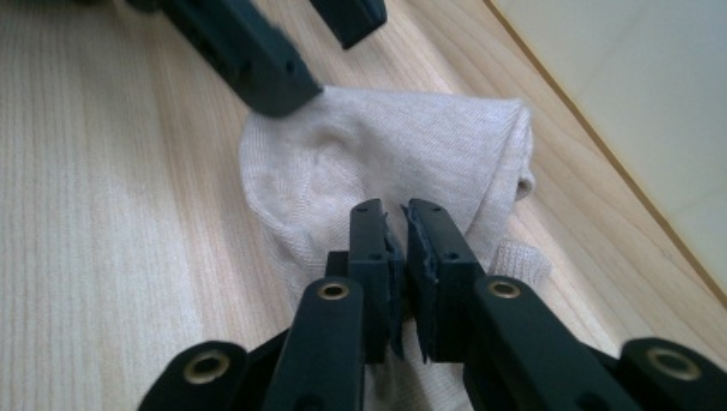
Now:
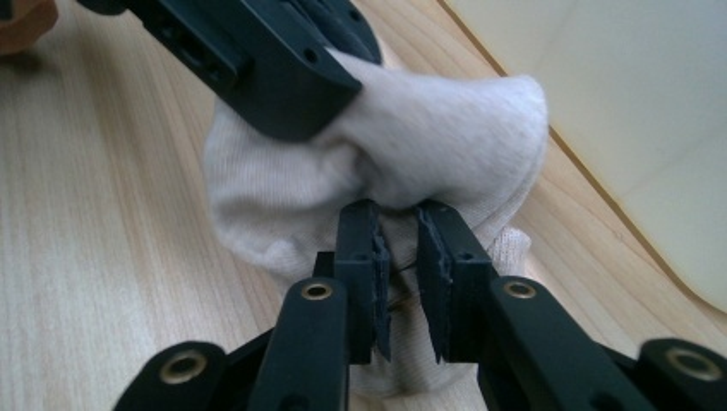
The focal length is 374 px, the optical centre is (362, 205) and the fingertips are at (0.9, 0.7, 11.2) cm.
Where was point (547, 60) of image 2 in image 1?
[603, 72]
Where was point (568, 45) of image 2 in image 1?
[627, 58]
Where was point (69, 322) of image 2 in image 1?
[124, 295]
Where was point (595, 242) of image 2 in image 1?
[641, 259]
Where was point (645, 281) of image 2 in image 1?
[694, 303]
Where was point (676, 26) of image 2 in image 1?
out of view
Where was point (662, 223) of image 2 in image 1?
[717, 245]
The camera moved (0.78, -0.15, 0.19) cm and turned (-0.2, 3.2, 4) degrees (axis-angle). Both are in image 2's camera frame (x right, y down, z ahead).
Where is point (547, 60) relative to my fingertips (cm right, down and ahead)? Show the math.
Same point in image 1: (603, 72)
Lens distortion: small
With the camera's turn undone = (603, 72) rotated by (0.2, -3.2, -4) degrees = (565, 60)
Disparity in x = 565 − 547 = 18 px
Pixels from centre = 565 − 362 = 203 px
Depth = (focal length × move right − pixels from centre × move ahead) ÷ disparity = (374 × 0.78 − 203 × 0.19) ÷ 18 = (291.72 − 38.57) ÷ 18 = 253.15 ÷ 18 = 14.1 cm
Right of the camera = (x − centre x) × depth ÷ focal length = (547 − 362) × 14.1 ÷ 374 = 7.0 cm
Down from the camera = (y − centre y) × depth ÷ focal length = (60 − 205) × 14.1 ÷ 374 = -5.5 cm
Offset = (right, down, depth) − fingertips = (7.0, -5.5, 14.1) − (0.9, 0.7, 11.2) = (6.1, -6.2, 2.9) cm
Between the fingers? no
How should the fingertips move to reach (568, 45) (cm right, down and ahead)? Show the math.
Same point in image 1: (627, 58)
Lens distortion: small
With the camera's turn undone = (627, 58) rotated by (0.2, -3.2, -4) degrees = (587, 45)
Disparity in x = 587 − 568 = 19 px
Pixels from centre = 587 − 362 = 225 px
Depth = (focal length × move right − pixels from centre × move ahead) ÷ disparity = (374 × 0.78 − 225 × 0.19) ÷ 19 = (291.72 − 42.75) ÷ 19 = 248.97 ÷ 19 = 13.1 cm
Right of the camera = (x − centre x) × depth ÷ focal length = (568 − 362) × 13.1 ÷ 374 = 7.2 cm
Down from the camera = (y − centre y) × depth ÷ focal length = (45 − 205) × 13.1 ÷ 374 = -5.6 cm
Offset = (right, down, depth) − fingertips = (7.2, -5.6, 13.1) − (0.9, 0.7, 11.2) = (6.3, -6.3, 1.9) cm
Between the fingers? no
